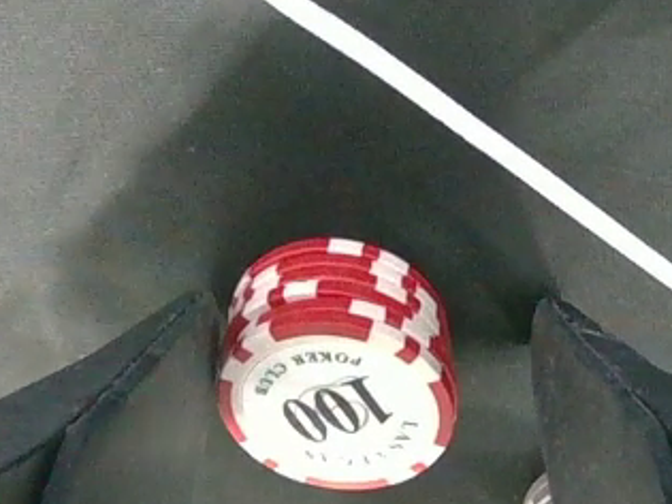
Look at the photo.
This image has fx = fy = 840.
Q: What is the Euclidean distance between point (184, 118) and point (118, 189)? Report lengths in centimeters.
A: Point (184, 118) and point (118, 189) are 2.0 cm apart.
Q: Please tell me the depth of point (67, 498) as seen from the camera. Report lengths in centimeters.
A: Point (67, 498) has a depth from the camera of 7.9 cm.
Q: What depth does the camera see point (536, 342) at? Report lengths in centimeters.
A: Point (536, 342) appears at a camera distance of 13.8 cm.
